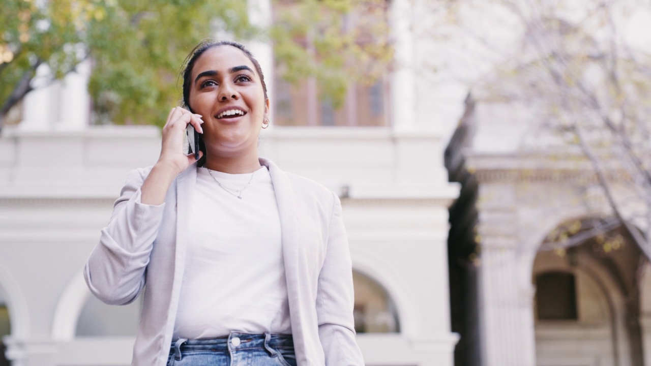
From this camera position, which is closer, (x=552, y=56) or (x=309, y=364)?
(x=309, y=364)

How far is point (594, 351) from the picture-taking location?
14570mm

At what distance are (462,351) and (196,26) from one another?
25.3 ft

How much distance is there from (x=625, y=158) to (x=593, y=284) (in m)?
6.16

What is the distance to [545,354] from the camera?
1450 cm

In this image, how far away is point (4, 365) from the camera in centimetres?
1248

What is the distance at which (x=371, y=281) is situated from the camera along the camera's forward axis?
12062 mm

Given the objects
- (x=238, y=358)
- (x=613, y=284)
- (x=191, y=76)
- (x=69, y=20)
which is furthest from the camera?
(x=613, y=284)

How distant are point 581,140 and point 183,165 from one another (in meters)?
7.59

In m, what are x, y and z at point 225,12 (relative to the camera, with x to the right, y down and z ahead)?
(-1.26, -2.15, 10.24)

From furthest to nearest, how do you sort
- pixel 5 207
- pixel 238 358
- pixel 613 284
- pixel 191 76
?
pixel 613 284 → pixel 5 207 → pixel 191 76 → pixel 238 358

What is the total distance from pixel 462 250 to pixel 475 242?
134 centimetres

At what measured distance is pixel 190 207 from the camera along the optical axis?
2.14 meters

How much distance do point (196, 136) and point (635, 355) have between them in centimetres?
1383

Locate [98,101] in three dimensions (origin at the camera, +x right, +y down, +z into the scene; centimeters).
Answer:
(-348, -124, 1241)

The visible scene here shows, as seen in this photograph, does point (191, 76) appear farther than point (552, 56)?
No

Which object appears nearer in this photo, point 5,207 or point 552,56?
point 552,56

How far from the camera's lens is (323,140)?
12.3 meters

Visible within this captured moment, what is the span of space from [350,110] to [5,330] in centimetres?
619

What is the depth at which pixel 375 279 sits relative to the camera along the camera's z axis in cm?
1195

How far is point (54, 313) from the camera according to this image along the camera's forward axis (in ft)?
38.1

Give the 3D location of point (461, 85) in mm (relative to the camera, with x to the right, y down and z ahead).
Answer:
(2089, -1496, 12430)

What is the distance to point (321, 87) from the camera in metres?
12.5
